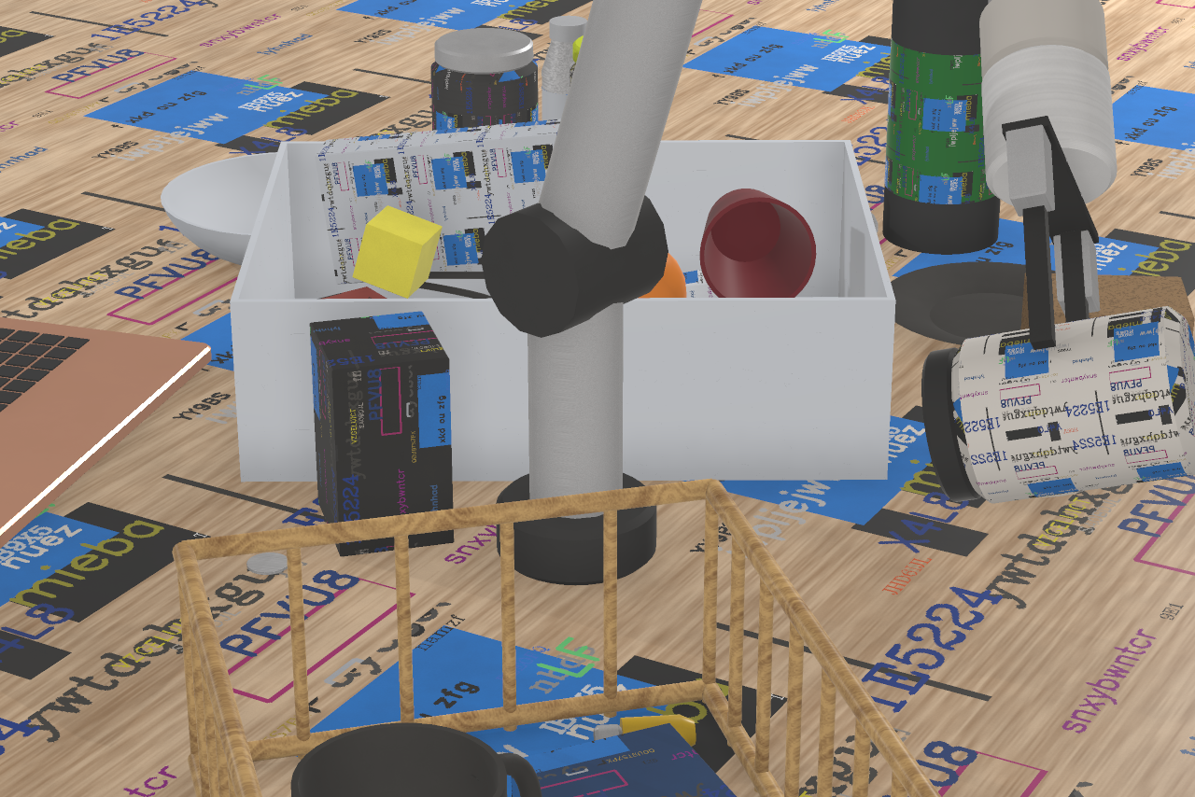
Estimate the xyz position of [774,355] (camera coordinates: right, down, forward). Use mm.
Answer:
(107, -26, 1630)

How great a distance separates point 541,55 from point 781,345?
918mm

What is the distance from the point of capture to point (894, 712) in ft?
4.624

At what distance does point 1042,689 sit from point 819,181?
56.4 cm

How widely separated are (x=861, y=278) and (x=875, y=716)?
2.154 ft

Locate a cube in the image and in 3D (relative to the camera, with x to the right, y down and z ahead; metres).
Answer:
(397, 251), at (-0.132, -0.097, 1.767)

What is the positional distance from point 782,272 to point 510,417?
0.855 feet

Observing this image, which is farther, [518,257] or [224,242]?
[224,242]

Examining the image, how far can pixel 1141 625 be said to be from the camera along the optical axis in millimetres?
1495

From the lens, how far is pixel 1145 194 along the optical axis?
2138 millimetres

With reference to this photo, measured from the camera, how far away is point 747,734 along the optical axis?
1369 mm

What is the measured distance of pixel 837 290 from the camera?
6.335 feet

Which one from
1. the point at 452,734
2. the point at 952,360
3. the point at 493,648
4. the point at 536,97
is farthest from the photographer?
the point at 536,97

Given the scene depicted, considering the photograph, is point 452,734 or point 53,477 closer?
point 452,734

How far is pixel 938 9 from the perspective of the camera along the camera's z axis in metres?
1.943

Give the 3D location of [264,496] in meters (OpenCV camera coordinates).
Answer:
(-0.204, 0.060, 1.645)

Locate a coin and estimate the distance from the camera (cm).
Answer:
[267,564], 155.9 cm

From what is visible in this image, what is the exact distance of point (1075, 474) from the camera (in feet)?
4.200

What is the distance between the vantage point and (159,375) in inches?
70.18
